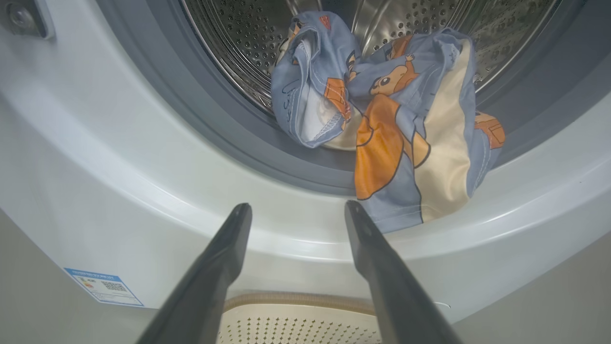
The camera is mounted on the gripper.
### The grey gasket at (228,128) or the blue label sticker at (102,287), which one's closer?
the grey gasket

### How far are pixel (285,249) and the grey gasket at (228,128) from each other? Round it.
about 5 in

### In terms of distance to the camera, which is greater: pixel (546,176) or pixel (361,311)?
pixel (361,311)

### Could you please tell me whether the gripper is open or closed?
The gripper is open, with a clear gap between its two fingers.

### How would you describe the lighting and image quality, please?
Dim and slightly hazy, but reasonably clear

### Depth of pixel (285,249) from the viewer? Round it.
about 9 in

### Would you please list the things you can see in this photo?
I can see a front-loading washing machine or dryer with a metal drum, patterned fabric in its opening, a sticker with a QR code, part of a perforated cream basket, and two dark gripper fingers.

